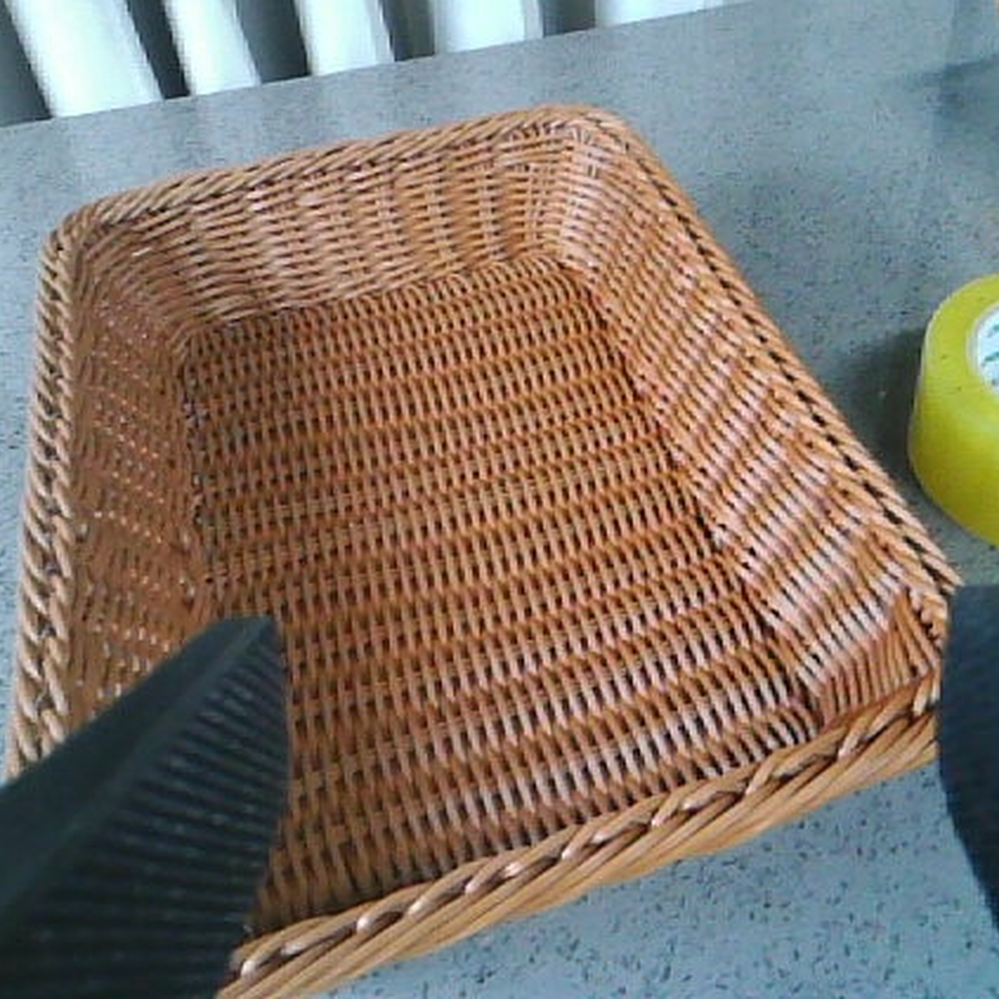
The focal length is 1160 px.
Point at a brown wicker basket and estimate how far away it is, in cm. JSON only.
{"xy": [438, 397], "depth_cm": 45.3}
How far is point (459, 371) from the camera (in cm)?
46.3
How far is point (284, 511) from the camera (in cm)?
41.1
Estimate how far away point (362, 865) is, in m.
0.314
